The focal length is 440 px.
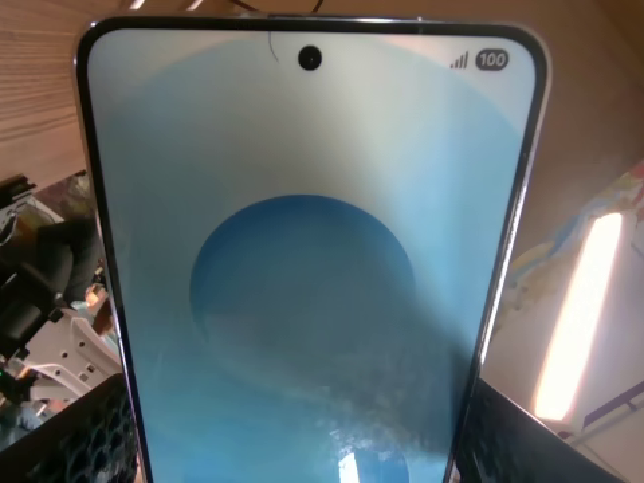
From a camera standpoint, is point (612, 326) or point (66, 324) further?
point (612, 326)

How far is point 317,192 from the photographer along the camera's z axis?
72 mm

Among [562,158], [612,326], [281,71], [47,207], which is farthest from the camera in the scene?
[612,326]

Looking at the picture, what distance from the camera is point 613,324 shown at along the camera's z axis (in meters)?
2.613

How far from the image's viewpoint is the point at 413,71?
0.218 ft

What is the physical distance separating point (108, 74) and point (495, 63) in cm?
5.8

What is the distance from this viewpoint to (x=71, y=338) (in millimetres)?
432

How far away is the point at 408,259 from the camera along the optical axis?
0.255 ft

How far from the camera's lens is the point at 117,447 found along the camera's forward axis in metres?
0.081

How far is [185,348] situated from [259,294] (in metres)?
0.019

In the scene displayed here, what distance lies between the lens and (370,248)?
0.077 m

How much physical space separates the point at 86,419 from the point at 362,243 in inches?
2.15

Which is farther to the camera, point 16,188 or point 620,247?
point 620,247

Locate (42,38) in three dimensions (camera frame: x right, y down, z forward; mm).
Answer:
(-248, -181, 370)

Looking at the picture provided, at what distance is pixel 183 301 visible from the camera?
78 millimetres

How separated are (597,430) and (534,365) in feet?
1.480

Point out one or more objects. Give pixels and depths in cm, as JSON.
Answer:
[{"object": "phone", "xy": [305, 255], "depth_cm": 7.6}]

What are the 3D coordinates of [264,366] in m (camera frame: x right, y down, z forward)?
(-0.011, 0.025, 0.085)
